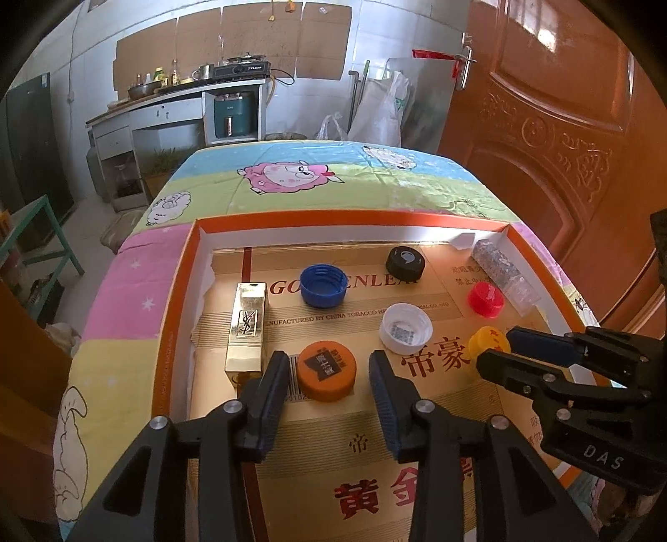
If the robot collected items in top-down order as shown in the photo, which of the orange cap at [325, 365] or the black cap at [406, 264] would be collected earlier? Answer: The black cap.
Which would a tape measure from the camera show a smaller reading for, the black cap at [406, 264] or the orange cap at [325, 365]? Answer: The orange cap.
